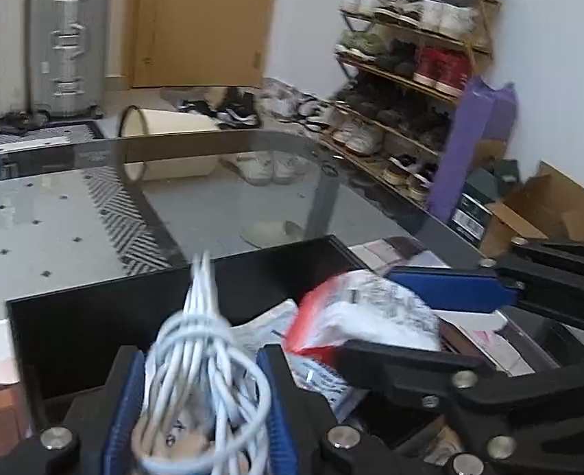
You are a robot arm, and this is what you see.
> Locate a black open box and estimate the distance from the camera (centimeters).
95,314, 16.6 cm
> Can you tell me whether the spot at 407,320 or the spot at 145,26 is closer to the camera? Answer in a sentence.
That would be the spot at 407,320.
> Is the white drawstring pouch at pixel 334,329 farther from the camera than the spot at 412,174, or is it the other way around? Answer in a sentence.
I don't see a white drawstring pouch.
